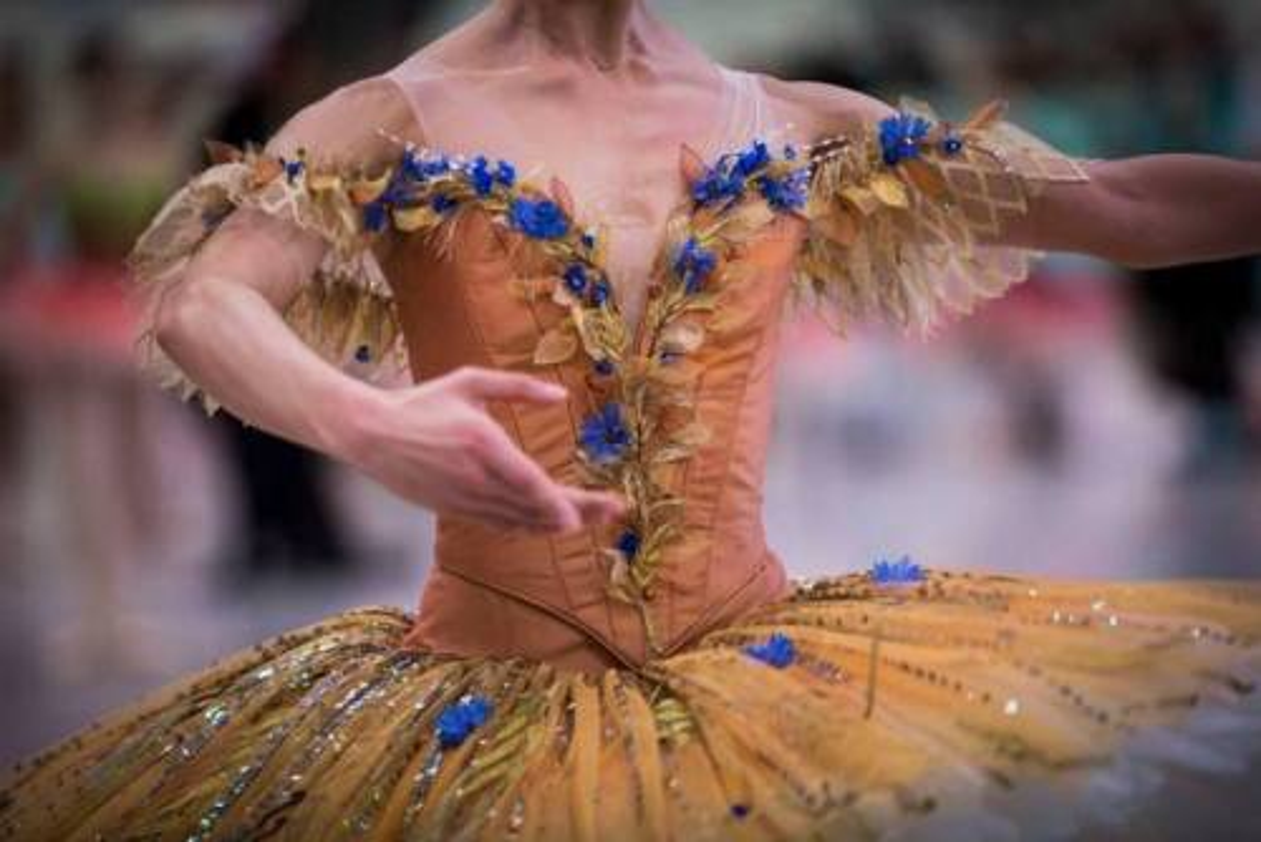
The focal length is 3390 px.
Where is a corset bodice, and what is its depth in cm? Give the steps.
Position in the image: (697, 482)
Opposite edges: (485, 215), (692, 639)
Span in the image = sqrt((692 - 485)^2 + (639 - 215)^2) = 472 px
Real span ≈ 32.0 cm
Distance = focal length * real span / span in the image = 3390 * 32.0 / 472 = 229.8 cm
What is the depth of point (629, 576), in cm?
227.8
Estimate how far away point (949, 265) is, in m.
2.48
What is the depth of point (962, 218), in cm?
244.0
